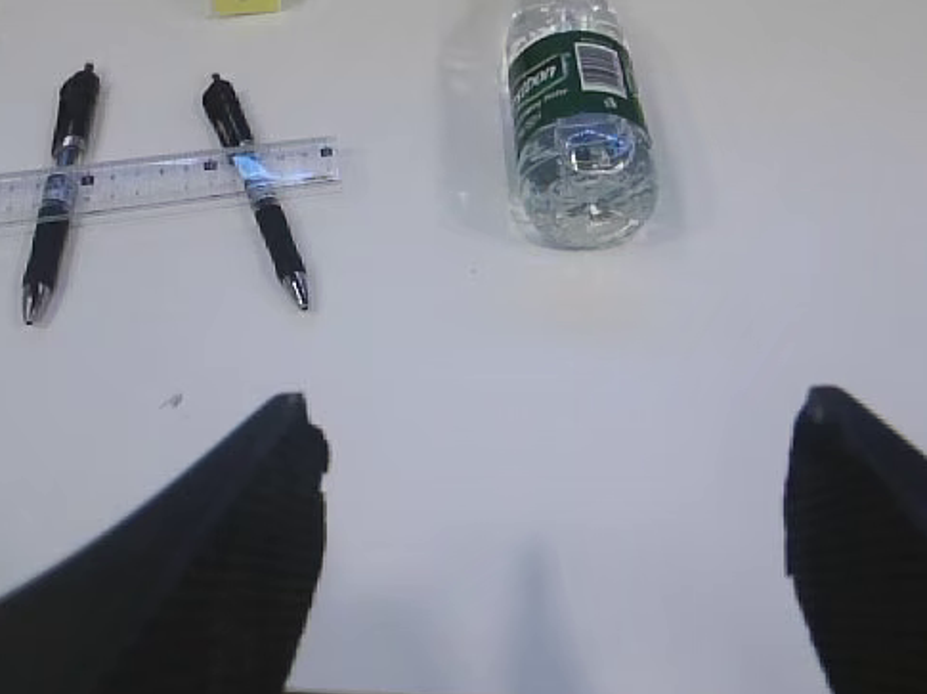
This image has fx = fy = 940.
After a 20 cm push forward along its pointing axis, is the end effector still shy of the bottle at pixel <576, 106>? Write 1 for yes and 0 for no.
1
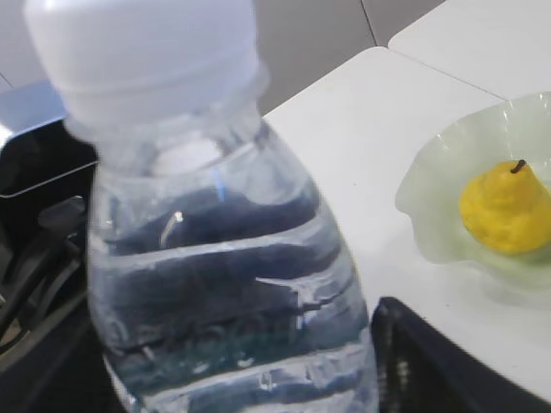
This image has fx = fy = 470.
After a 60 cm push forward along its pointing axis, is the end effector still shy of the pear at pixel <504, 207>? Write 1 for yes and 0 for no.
0
